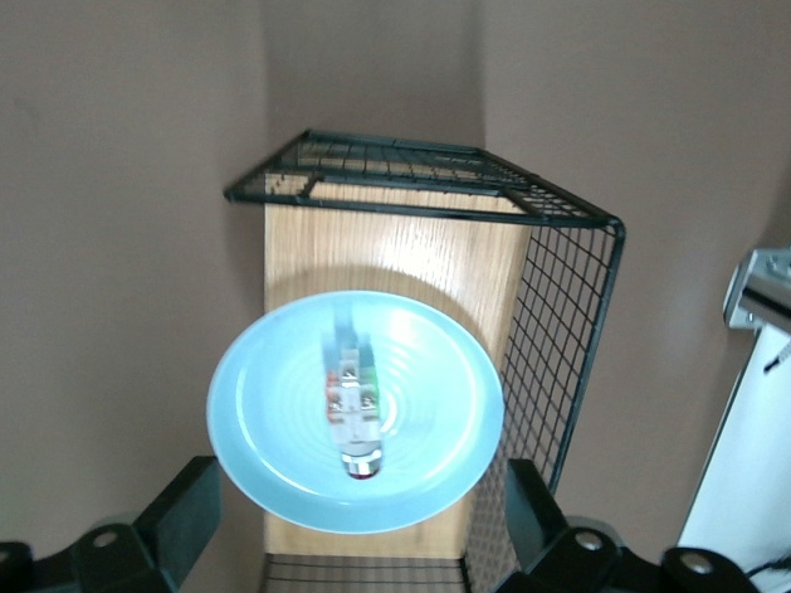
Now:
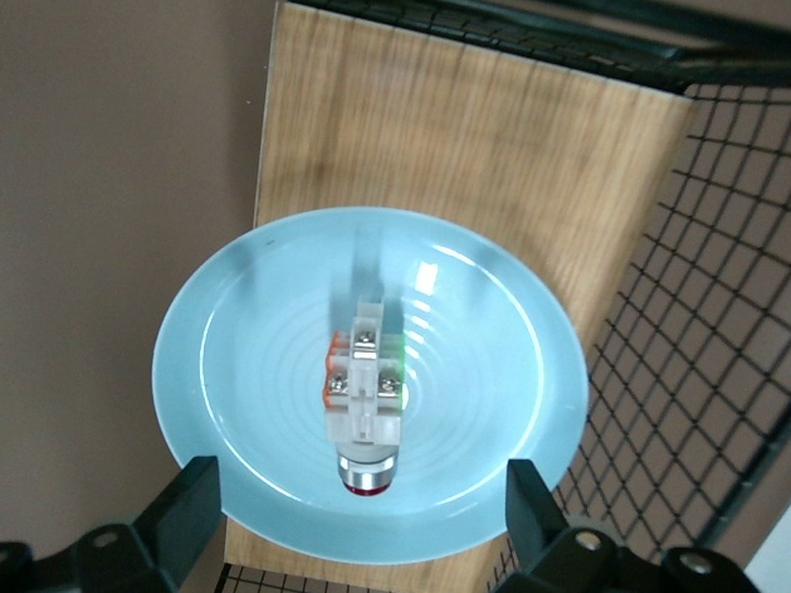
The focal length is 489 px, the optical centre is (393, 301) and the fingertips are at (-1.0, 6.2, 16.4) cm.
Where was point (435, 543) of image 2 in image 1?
[420, 511]
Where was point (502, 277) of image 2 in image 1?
[433, 322]
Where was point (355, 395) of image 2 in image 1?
[347, 410]
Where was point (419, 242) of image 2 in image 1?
[377, 307]
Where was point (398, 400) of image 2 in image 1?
[376, 411]
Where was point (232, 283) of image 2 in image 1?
[255, 349]
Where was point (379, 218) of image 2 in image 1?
[347, 296]
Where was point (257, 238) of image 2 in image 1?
[271, 319]
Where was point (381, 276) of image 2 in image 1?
[354, 330]
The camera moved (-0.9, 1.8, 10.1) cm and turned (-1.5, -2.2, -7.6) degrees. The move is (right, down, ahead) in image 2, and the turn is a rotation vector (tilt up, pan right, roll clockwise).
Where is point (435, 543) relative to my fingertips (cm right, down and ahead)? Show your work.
Same point in image 1: (420, 511)
Lens distortion: small
Corrected for the turn = (420, 511) rotated by (1.5, 2.2, 7.6) degrees = (411, 499)
Parallax in y = 499 - 543 = -44 px
Pixels from centre = 499 - 301 = 198 px
Depth = (focal length × move down - pixels from centre × move ahead) / parallax = (489 × 1.8 - 198 × 10.1) / (-44) = (880.2 - 1999.8) / (-44) = -1119.6 / (-44) = 25.4 cm
Right of the camera = (x - centre x) × depth / focal length = (435 - 393) × 25.4 / 489 = 2.2 cm
Down from the camera = (y - centre y) × depth / focal length = (543 - 301) × 25.4 / 489 = 12.6 cm
From the fingertips = (right, down, depth) - fingertips = (2.2, 12.6, 25.4) - (-1.0, 6.2, 16.4) = (3.2, 6.4, 9.0) cm
Between the fingers? no
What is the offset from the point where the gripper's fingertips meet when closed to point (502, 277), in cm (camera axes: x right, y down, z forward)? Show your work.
Same point in image 1: (433, 322)
Lens distortion: small
Corrected for the turn = (433, 322) rotated by (1.5, 2.2, 7.6) degrees = (450, 316)
Parallax in x = 450 - 502 = -52 px
Pixels from centre = 450 - 393 = 57 px
Depth = (focal length × move right - pixels from centre × move ahead) / parallax = (489 × (-0.9) - 57 × 10.1) / (-52) = (-440.1 - 575.7) / (-52) = -1015.8 / (-52) = 19.5 cm
Right of the camera = (x - centre x) × depth / focal length = (502 - 393) × 19.5 / 489 = 4.3 cm
Down from the camera = (y - centre y) × depth / focal length = (277 - 301) × 19.5 / 489 = -1.0 cm
From the fingertips = (right, down, depth) - fingertips = (4.3, -1.0, 19.5) - (-1.0, 6.2, 16.4) = (5.3, -7.2, 3.1) cm
Between the fingers? no
